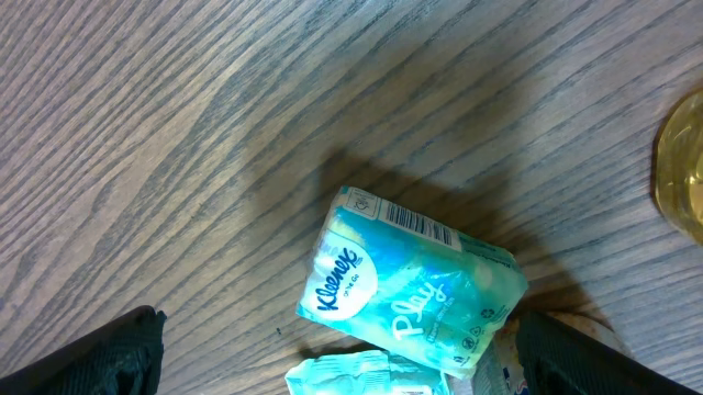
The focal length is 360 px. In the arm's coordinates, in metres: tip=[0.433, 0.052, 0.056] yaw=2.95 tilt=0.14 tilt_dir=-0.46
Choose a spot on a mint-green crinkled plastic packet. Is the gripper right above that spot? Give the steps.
Mint-green crinkled plastic packet: at (413, 286)
Where the gripper would land: (361, 257)
Offset right in the picture ≈ 0.019 m
Offset up in the picture ≈ -0.010 m
Picture right, in the arm's axes = (cos(yaw), sin(yaw)) = (cos(2.95), sin(2.95)) = (-0.982, 0.190)
Picture up, in the arm's axes = (-sin(yaw), cos(yaw)) = (-0.190, -0.982)
Move = offset right × picture right + offset up × picture up = 0.019 × (-0.982, 0.190) + (-0.010) × (-0.190, -0.982) = (-0.017, 0.013) m
New position = tip + move = (0.433, 0.052) + (-0.017, 0.013) = (0.416, 0.065) m
Length of the move = √((-0.017)² + 0.013²) = 0.021 m
Lined up (within 0.02 m)? 0.021 ≥ 0.02, so no
